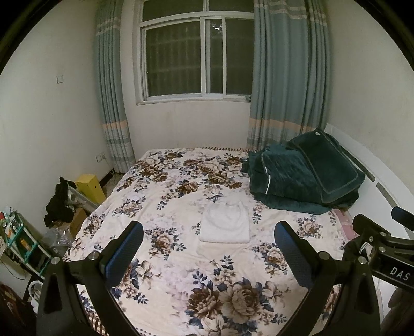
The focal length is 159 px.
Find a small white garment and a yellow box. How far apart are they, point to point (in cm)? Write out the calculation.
Small white garment: at (224, 224), depth ≈ 81.6 cm
Yellow box: at (89, 187), depth ≈ 139.1 cm
Offset across the image ≈ 141.1 cm
Depth offset = 139.1 − 81.6 = 57.5 cm
Distance = √(offset across the image² + depth offset²) = √(141.1² + 57.5²) = 152.4 cm
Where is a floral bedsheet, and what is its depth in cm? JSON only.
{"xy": [181, 271], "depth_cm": 58.2}
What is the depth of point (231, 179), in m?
1.135
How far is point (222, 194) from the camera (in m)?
1.009
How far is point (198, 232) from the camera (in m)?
0.775
